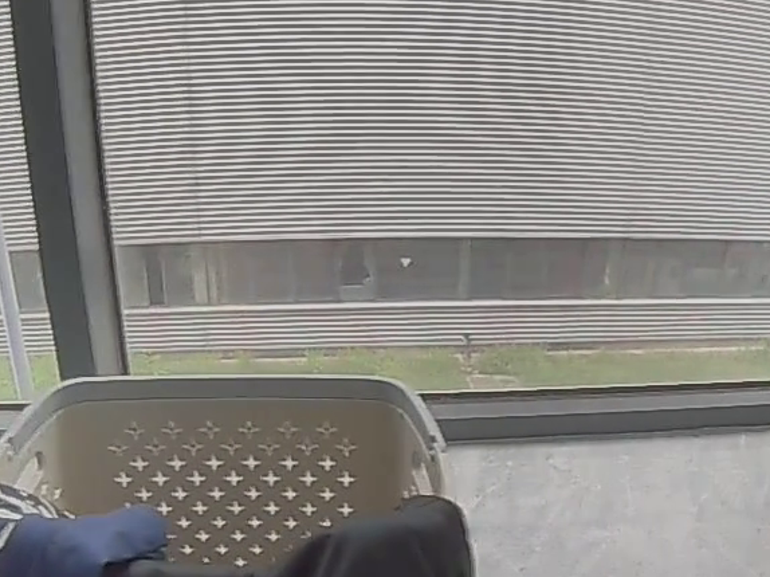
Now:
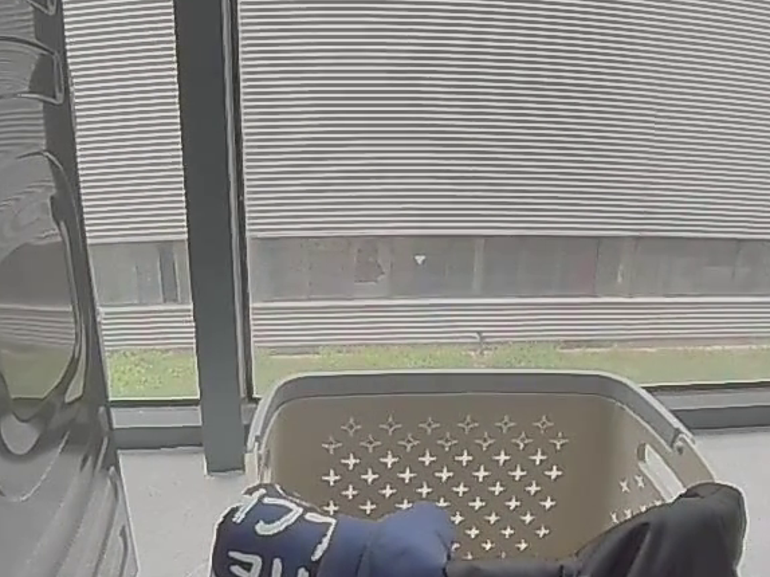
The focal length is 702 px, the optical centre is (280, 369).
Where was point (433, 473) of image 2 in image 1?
[222, 477]
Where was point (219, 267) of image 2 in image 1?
[70, 276]
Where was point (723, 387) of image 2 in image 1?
[621, 390]
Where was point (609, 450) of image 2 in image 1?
[394, 457]
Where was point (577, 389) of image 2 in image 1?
[359, 395]
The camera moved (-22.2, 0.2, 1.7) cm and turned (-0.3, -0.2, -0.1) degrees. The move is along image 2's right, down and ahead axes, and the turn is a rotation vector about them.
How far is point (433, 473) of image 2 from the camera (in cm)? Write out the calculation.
Same point in image 1: (222, 477)
Lens distortion: small
Corrected for the turn = (222, 477) rotated by (0.3, 0.2, 0.1) degrees = (224, 473)
Shift in x = 224 − 433 = -209 px
Pixels from centre = 224 − 280 = -56 px
Depth = (focal length × move right − pixels from centre × move ahead) ÷ shift = (702 × (-22.2) − (-56) × 1.7) ÷ (-209) = (-15584.4 − (-95.2)) ÷ (-209) = -15489.2 ÷ (-209) = 74.1 cm
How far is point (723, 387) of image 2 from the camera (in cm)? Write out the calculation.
Same point in image 1: (621, 390)
Lens distortion: too large to triangulate
Estimated depth ≈ 128.2 cm
